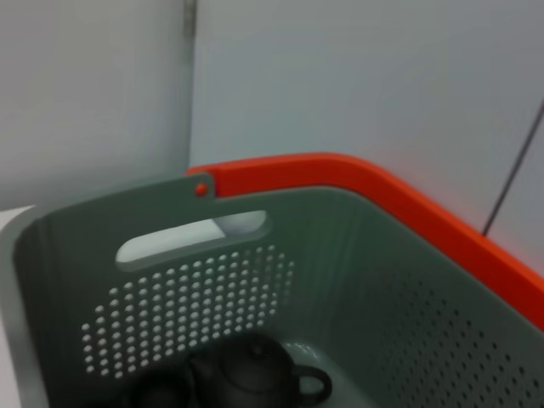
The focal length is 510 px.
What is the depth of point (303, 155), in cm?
38.2
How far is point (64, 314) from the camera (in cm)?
32.1
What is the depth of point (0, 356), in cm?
42.5
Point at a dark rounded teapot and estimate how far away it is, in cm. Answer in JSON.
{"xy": [248, 373], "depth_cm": 38.3}
